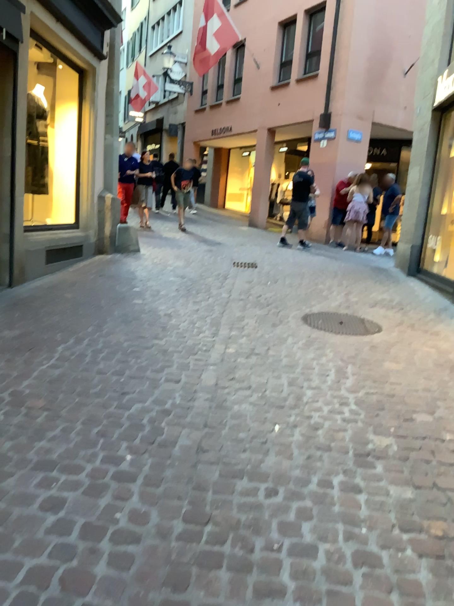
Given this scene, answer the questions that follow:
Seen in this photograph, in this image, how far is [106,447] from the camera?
2271 mm

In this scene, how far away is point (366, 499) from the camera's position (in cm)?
205

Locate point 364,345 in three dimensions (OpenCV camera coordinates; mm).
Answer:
(1126, 401, 4090)

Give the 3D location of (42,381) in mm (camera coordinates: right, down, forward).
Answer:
(-1058, 488, 2891)

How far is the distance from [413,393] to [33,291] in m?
3.49

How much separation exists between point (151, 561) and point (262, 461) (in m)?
0.76

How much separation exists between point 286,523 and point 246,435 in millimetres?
656

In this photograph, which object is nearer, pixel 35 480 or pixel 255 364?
pixel 35 480

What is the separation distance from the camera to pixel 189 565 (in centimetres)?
164

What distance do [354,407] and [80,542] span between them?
1.74m

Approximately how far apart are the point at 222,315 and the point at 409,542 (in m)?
2.96

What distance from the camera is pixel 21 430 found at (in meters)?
2.33

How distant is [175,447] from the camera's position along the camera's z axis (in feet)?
7.68

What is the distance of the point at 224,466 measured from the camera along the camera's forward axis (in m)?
2.21

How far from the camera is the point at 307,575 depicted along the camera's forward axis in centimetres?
164

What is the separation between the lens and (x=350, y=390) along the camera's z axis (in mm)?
3145

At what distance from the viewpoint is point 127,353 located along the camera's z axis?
347cm

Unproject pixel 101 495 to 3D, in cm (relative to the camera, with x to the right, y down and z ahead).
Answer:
(-48, 77, 194)

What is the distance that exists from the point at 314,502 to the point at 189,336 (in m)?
2.12
